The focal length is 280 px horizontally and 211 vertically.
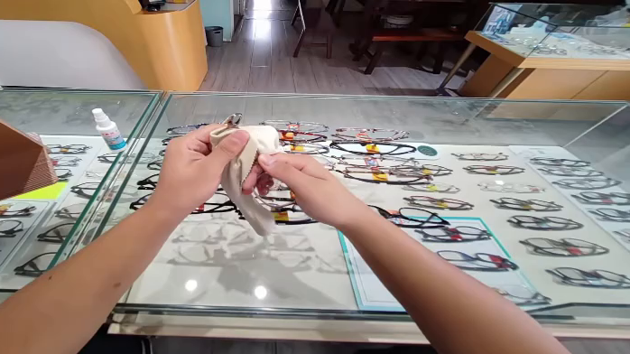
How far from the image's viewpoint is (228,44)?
8.846 feet

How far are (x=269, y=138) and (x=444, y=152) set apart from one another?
2.525 ft

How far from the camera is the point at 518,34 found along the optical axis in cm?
198.1

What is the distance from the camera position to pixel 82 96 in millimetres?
800

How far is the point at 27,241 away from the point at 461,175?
1.024 m

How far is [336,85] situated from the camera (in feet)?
7.728

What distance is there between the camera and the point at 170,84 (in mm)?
1831

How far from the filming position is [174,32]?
1474 millimetres

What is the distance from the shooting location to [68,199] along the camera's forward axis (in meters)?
0.578

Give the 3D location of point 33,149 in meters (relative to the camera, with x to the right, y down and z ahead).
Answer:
(-0.462, -0.047, 0.375)

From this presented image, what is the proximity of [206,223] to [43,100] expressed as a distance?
86.6 cm

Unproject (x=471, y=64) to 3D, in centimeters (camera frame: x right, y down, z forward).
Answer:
(130.8, -127.1, 251.7)

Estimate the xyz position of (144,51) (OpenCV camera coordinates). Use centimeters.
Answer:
(-110.2, -107.2, 147.4)

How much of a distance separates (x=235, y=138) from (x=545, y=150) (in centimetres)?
109.2

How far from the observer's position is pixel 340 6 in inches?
129.58

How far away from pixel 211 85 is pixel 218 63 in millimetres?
584

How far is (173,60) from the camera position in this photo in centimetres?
166.2

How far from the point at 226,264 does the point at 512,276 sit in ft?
1.738
